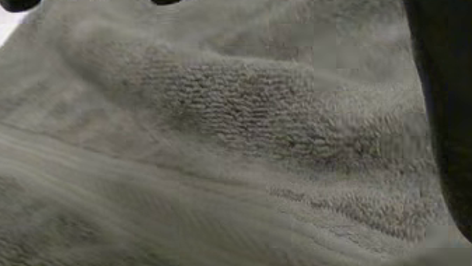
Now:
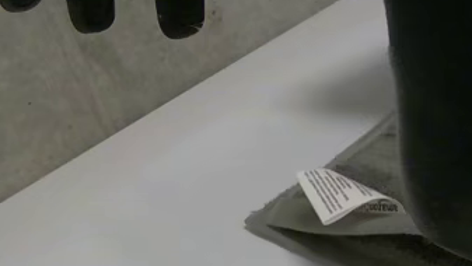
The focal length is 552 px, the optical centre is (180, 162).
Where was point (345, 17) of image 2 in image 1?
out of view
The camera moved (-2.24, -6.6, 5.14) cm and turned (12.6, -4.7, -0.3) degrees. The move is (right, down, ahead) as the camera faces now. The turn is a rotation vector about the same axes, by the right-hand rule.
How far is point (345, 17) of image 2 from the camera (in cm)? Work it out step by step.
Same point in image 1: out of view, so can't triangulate
Depth by eye ≈ 80.1 cm
